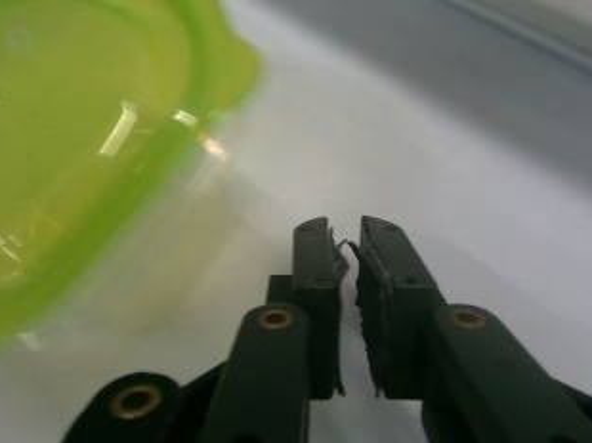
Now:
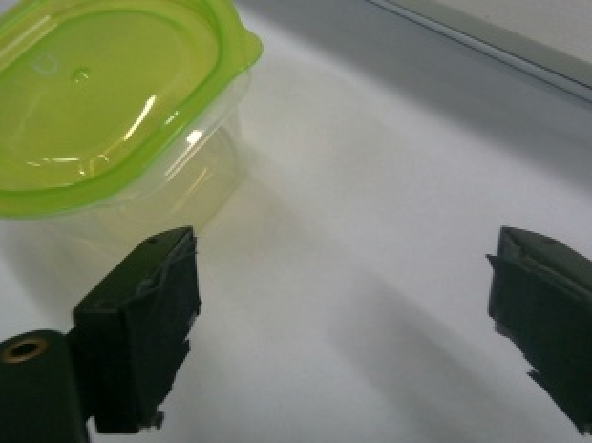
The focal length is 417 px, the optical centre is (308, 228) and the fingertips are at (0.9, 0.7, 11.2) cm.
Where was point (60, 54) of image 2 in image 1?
out of view
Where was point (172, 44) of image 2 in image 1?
[126, 49]
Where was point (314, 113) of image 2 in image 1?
[328, 134]
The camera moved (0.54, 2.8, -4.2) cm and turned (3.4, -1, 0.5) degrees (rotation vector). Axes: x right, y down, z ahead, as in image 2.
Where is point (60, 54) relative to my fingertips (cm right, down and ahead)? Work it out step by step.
In image 1: out of view, so can't triangulate
Depth by eye ≈ 14.3 cm
Right of the camera ≈ -8.6 cm
Down from the camera ≈ -6.1 cm
From the fingertips = (right, down, depth) - fingertips = (-8.6, -6.1, 14.3) - (0.9, 0.7, 11.2) = (-9.5, -6.8, 3.1) cm
Between the fingers? no
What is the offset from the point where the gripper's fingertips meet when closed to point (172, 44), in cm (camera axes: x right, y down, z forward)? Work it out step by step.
In image 1: (126, 49)
Lens distortion: small
Corrected for the turn = (126, 49) rotated by (-3.4, 1, -0.5) degrees = (137, 80)
Disparity in y = 80 - 44 = 36 px
Pixels from centre = 80 - 228 = -148 px
Depth = (focal length · move down - pixels from centre · move ahead) / disparity = (417 · 2.8 - (-148) · (-4.2)) / 36 = (1167.6 - 621.6) / 36 = 546 / 36 = 15.2 cm
Right of the camera = (x - centre x) · depth / focal length = (172 - 308) · 15.2 / 417 = -5.0 cm
Down from the camera = (y - centre y) · depth / focal length = (44 - 228) · 15.2 / 417 = -6.7 cm
From the fingertips = (right, down, depth) - fingertips = (-5.0, -6.7, 15.2) - (0.9, 0.7, 11.2) = (-5.9, -7.4, 4.0) cm
Between the fingers? no
